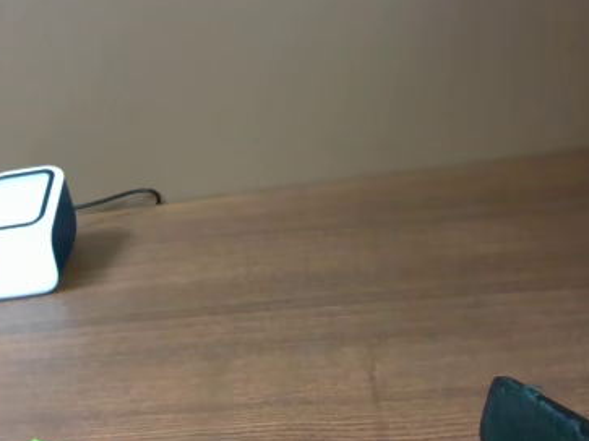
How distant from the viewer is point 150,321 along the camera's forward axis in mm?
425

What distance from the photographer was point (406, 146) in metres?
0.63

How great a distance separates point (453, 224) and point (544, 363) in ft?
0.62

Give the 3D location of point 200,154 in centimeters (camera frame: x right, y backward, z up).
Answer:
(-11.2, -61.1, 7.7)

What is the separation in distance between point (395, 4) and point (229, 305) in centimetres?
35.5

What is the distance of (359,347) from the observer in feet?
1.24

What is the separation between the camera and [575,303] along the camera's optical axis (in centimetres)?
40.5

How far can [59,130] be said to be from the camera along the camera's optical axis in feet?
1.90

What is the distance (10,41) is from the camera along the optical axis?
527mm

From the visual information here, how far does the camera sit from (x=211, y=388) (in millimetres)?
353

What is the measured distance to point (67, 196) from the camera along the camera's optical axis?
1.711ft

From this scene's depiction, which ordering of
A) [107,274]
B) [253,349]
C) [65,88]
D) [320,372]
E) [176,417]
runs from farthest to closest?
[65,88], [107,274], [253,349], [320,372], [176,417]

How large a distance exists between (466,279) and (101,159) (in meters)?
0.42

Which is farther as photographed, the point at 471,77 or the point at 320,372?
the point at 471,77

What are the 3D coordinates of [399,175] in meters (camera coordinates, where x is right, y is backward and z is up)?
(0.120, -0.633, 0.052)

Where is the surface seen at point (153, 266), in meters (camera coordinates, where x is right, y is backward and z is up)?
(-0.138, -0.503, -0.045)

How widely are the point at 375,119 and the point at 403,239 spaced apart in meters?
0.17

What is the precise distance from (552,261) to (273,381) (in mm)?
253

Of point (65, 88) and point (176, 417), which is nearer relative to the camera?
point (176, 417)

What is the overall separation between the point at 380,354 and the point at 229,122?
331 millimetres

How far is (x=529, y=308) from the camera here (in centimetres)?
40.3

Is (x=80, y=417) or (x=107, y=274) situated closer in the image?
(x=80, y=417)

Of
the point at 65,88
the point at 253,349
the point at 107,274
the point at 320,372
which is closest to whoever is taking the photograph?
the point at 320,372
